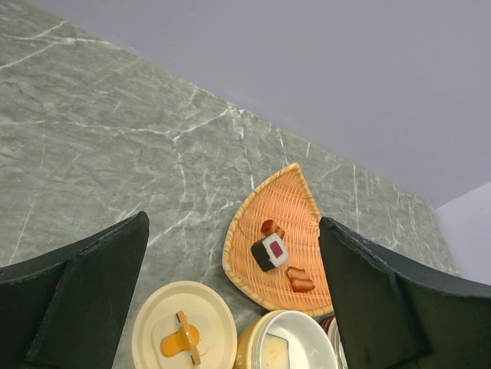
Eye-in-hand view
After a 300 mm push forward along its pointing axis, is the end effector still shy of the wicker basket at [284, 200]? Answer yes or no.
Answer:
No.
How far do I need to slide sideways to line up with the wicker basket at [284, 200] in mm? Just the number. Count left as positive.
Answer:
-67
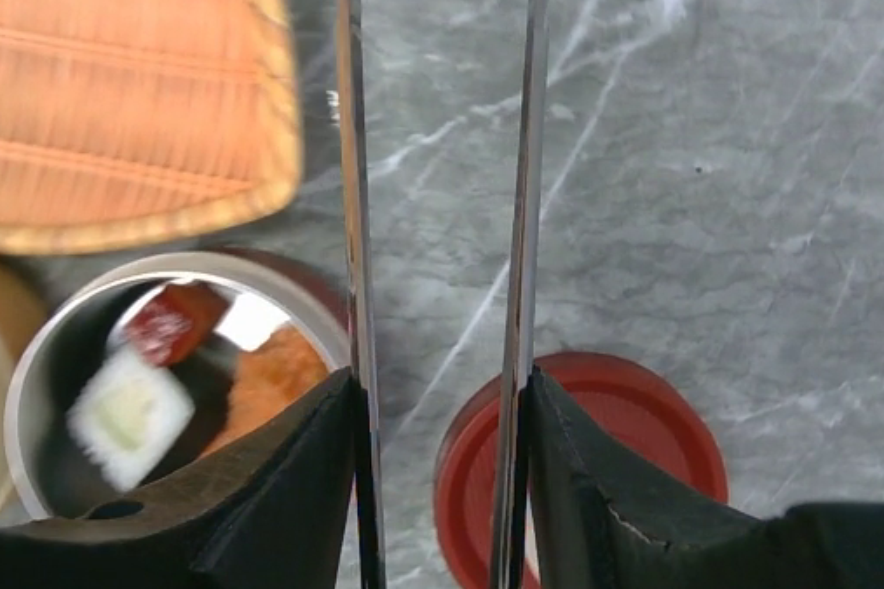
After a 39 mm push forward along its pointing axis, is the end effector still shy of the metal bowl at [58, 481]? Answer yes or no.
Answer:
No.
How far do I need to slide sideways to line up with the woven basket at [96, 70] in mm? Just the number. Positive means left.
Answer:
125
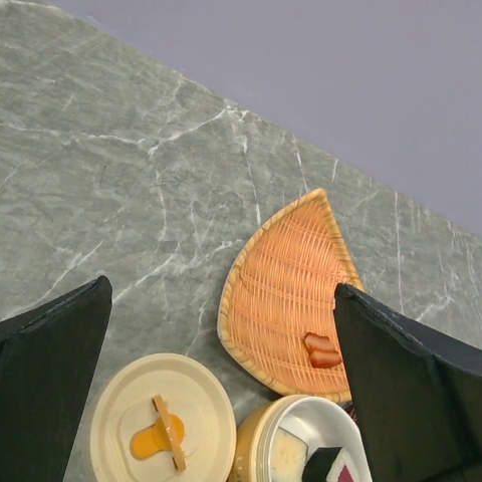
After a 260 mm push forward along its pointing axis, is the end effector still shy of the woven basket at [285, 273]? Answer yes or no.
Answer:
No.
How far do I need to slide sideways to line up with the woven basket at [285, 273] in mm? Just the number. Positive means left.
Answer:
-58
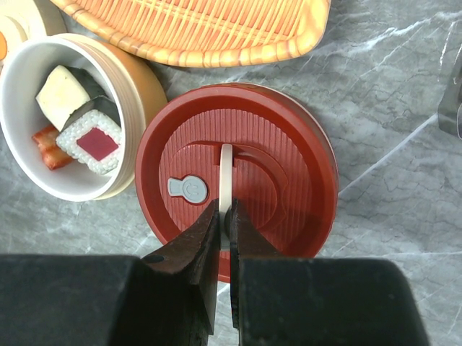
After a 100 mm push forward along its pointing axis, is the end effector still shy of the food at [55, 158]? Answer yes or no.
Answer:
No.
How far do I need to slide sideways to line up with the food at [55, 158] in mm? Just the number. Positive means left.
Answer:
133
